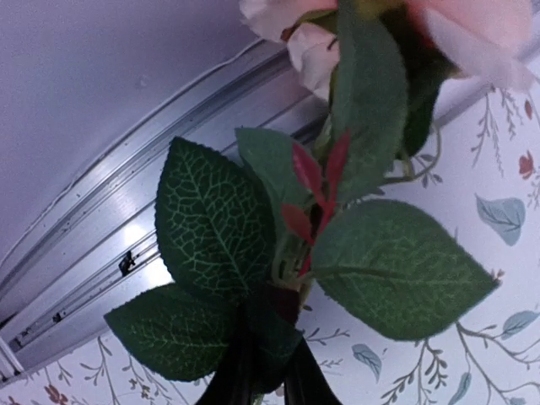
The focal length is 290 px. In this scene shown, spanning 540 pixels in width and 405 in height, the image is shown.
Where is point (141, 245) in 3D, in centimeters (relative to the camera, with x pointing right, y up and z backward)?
(-4.5, -1.7, -9.5)

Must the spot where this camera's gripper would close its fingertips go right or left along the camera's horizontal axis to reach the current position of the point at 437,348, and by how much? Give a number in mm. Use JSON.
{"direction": "right", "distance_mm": 73}

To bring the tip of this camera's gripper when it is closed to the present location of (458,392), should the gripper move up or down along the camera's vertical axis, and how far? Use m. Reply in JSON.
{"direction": "down", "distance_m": 0.047}

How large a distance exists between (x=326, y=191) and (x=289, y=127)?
0.03 metres

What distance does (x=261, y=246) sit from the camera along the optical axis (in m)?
0.08

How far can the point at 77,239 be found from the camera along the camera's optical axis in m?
0.10

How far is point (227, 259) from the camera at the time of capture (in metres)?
0.08

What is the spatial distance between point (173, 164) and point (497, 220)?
0.12 m

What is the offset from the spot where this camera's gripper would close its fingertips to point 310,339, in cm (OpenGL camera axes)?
(1.6, 0.0, -0.2)

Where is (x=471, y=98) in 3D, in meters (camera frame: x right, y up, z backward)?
(0.077, 0.038, -0.086)

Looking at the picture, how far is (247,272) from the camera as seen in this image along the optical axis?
0.271 feet

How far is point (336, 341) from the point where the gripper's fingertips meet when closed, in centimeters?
2.5

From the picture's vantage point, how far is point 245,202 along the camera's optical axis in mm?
83

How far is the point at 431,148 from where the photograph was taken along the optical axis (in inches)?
3.47

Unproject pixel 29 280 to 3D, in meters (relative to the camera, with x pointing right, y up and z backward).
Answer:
(-0.111, -0.038, -0.098)

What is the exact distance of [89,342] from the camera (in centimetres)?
9.8

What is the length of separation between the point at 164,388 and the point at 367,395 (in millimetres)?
88

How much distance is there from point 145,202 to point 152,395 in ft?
0.28

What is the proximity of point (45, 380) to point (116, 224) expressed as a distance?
0.11m

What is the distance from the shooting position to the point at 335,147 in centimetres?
8.1

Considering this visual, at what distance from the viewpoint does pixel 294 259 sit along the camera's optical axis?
0.08m

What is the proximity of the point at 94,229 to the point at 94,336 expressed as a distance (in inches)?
1.87
